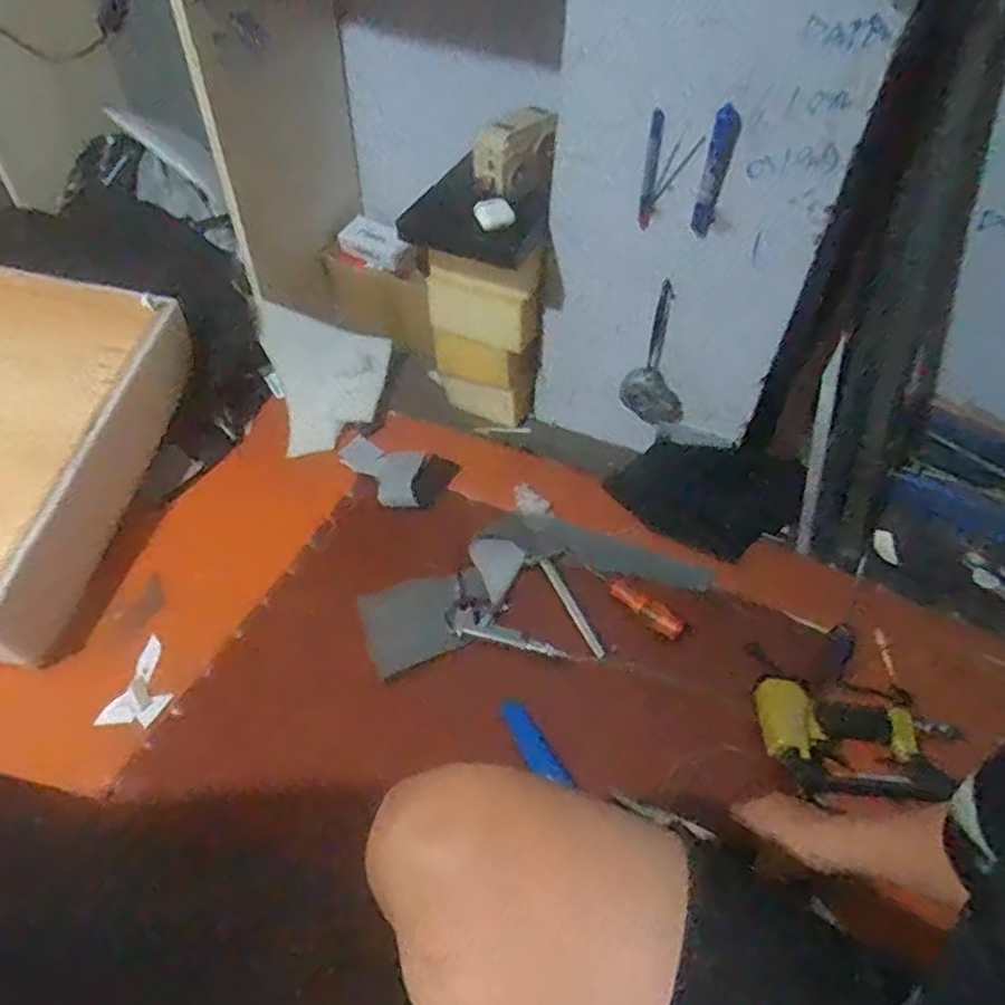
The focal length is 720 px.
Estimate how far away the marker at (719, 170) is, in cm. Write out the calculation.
Opposite edges: (732, 104), (700, 238)
Physical size parallel to the image plane ≈ 14.8 cm
Apparent size = sqrt((732 - 700)^2 + (238 - 104)^2) = 138 px
Distance from the camera = focal length * physical size / apparent size = 720 * 14.8 / 138 = 77.2 cm
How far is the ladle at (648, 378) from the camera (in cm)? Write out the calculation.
Opposite edges: (664, 280), (675, 424)
Physical size parallel to the image plane ≈ 19.5 cm
Apparent size = sqrt((675 - 664)^2 + (424 - 280)^2) = 144 px
Distance from the camera = focal length * physical size / apparent size = 720 * 19.5 / 144 = 97.5 cm
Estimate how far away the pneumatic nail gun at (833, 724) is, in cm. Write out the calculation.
Opposite edges: (759, 734), (954, 778)
Physical size parallel to the image plane ≈ 22.4 cm
Apparent size = sqrt((954 - 759)^2 + (778 - 734)^2) = 200 px
Distance from the camera = focal length * physical size / apparent size = 720 * 22.4 / 200 = 80.6 cm
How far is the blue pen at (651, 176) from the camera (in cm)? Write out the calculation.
Opposite edges: (660, 108), (644, 230)
Physical size parallel to the image plane ≈ 13.8 cm
Apparent size = sqrt((660 - 644)^2 + (230 - 108)^2) = 123 px
Distance from the camera = focal length * physical size / apparent size = 720 * 13.8 / 123 = 80.8 cm
